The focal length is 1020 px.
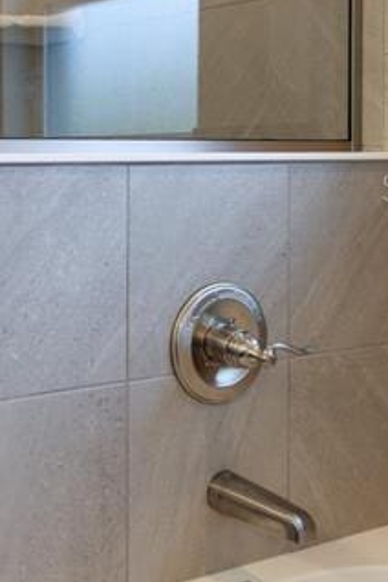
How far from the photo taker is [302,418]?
159 centimetres

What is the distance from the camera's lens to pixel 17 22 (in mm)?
1496

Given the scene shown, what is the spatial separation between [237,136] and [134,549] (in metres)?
0.64

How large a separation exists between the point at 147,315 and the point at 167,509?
0.27 metres

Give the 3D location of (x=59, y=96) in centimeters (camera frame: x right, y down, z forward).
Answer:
(-20, -29, 149)

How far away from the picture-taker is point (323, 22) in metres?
1.71

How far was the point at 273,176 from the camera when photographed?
1502 mm

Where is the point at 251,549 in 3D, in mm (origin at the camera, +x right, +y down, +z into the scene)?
(80, 371, 1532)

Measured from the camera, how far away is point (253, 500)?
56.5 inches

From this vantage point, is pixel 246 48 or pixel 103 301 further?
pixel 246 48

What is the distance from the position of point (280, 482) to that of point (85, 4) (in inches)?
31.0

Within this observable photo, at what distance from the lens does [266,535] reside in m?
1.54

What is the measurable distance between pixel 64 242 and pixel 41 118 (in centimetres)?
24

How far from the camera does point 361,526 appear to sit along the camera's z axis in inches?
66.2

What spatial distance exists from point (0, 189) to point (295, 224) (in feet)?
1.62

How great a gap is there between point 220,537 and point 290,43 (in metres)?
0.79

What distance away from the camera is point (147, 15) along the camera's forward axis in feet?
5.19

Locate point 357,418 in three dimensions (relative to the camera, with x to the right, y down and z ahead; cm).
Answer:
(25, 20, 166)

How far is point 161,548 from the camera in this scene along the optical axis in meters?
1.44
